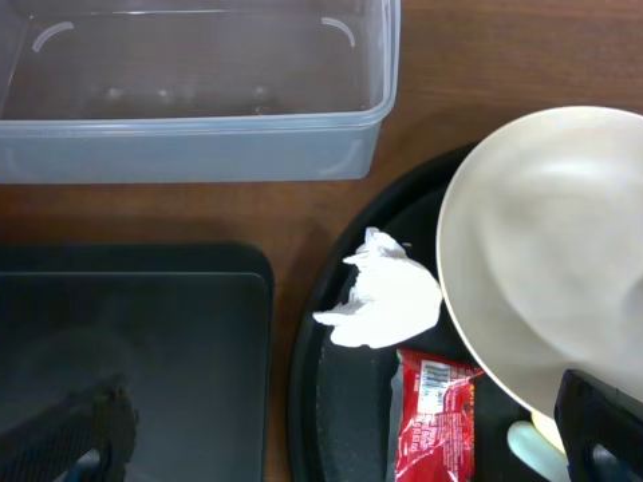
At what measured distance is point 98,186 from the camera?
340 millimetres

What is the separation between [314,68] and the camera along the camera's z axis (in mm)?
359

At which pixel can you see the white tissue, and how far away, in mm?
(381,293), 255 mm

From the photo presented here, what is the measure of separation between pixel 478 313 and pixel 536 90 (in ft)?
0.651

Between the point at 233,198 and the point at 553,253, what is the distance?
234 mm

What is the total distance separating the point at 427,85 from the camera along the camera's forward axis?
350 mm

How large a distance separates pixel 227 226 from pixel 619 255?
0.917 ft

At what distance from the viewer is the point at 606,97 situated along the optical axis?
33.5 cm

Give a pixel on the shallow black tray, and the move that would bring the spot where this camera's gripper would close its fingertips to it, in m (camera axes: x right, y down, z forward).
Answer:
(81, 348), offset (-0.165, 0.038, 0.204)

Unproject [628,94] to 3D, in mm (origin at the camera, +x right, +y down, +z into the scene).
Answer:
(248, -119, 333)

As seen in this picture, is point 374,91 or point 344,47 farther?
point 344,47

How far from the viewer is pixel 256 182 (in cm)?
33.1

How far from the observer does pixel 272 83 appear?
357 millimetres

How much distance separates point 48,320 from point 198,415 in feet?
0.411

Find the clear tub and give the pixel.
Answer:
(161, 81)

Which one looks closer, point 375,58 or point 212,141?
point 212,141

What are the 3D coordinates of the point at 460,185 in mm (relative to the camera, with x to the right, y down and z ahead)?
(86, -35, 266)

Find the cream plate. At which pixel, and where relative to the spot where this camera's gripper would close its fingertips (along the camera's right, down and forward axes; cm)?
(603, 255), offset (19.2, -2.4, 19.6)

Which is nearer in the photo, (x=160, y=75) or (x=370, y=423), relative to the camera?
(x=370, y=423)

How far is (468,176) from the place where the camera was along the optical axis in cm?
27.0

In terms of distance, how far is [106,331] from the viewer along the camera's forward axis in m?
0.301
